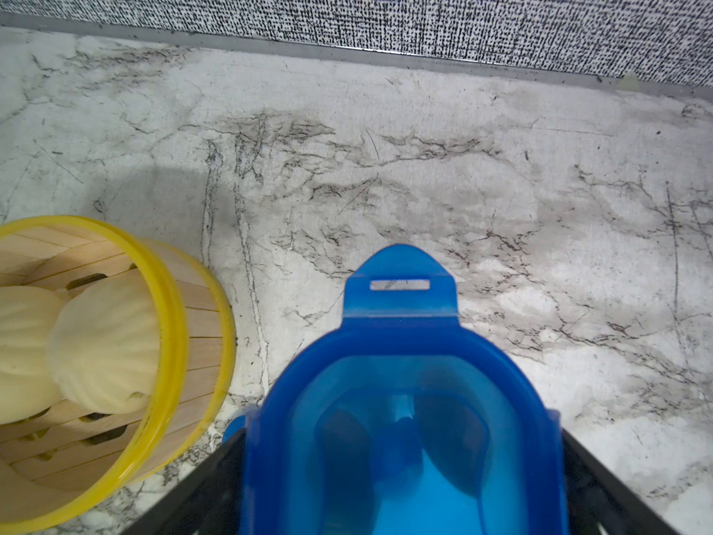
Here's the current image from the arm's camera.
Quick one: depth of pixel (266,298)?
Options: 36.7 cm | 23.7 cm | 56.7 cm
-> 23.7 cm
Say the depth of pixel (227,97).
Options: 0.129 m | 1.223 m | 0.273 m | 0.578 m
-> 0.273 m
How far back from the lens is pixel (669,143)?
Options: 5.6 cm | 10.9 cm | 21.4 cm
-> 21.4 cm
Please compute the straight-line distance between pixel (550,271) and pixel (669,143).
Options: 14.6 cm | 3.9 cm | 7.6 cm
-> 14.6 cm
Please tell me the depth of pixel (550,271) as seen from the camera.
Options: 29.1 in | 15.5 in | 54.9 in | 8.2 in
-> 8.2 in
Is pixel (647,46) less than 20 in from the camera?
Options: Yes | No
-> Yes
